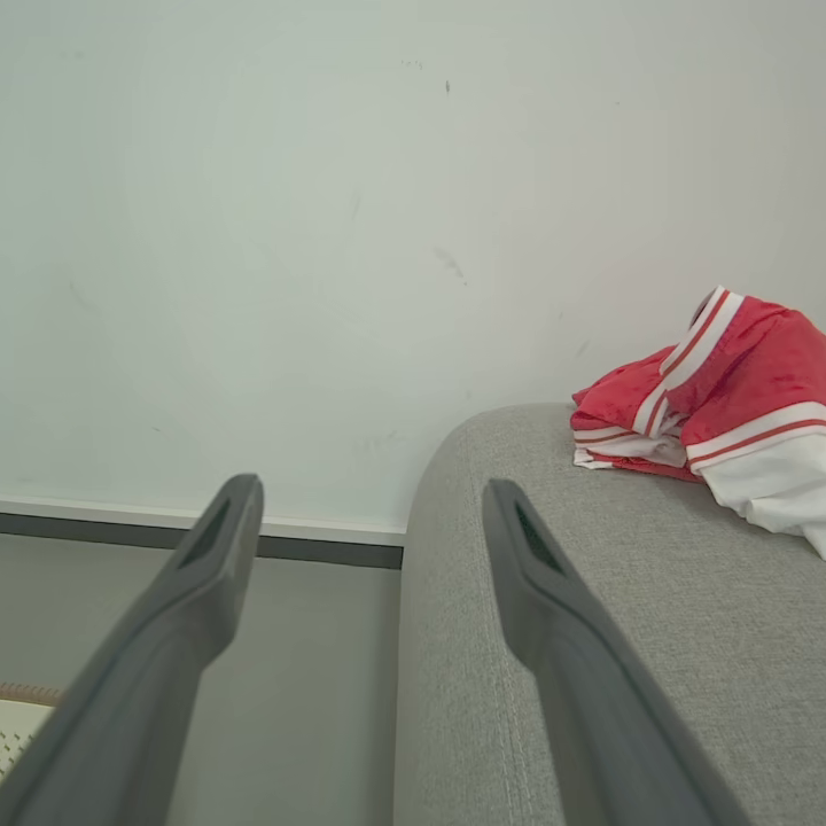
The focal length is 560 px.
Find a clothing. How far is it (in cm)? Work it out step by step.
Location: (747, 402)
Edge pixels: (730, 509), (804, 315)
Size in the image = sqrt((804 - 730)**2 + (509 - 315)**2) = 208 px
Actual size ~ 11.9 cm
Distance = focal length * actual size / size in the image = 560 * 11.9 / 208 = 32.0 cm
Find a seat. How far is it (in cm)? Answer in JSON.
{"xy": [678, 643], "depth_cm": 26.6}
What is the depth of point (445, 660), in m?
0.321
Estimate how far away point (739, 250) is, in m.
0.575
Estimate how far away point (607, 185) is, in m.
0.557
